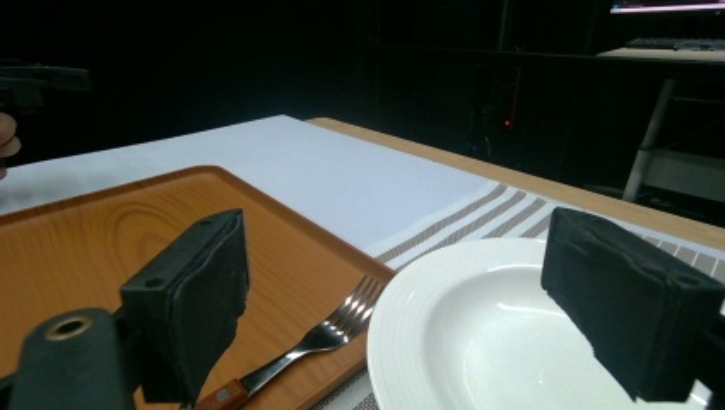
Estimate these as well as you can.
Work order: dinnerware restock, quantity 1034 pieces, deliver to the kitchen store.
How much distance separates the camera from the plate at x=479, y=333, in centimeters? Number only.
22.8
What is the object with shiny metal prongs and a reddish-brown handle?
It's a fork.
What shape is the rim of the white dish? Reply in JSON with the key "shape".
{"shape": "round"}
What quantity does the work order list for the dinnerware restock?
1034 pieces
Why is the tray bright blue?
The tray isn't blue; it's brown with a wood-grain look.
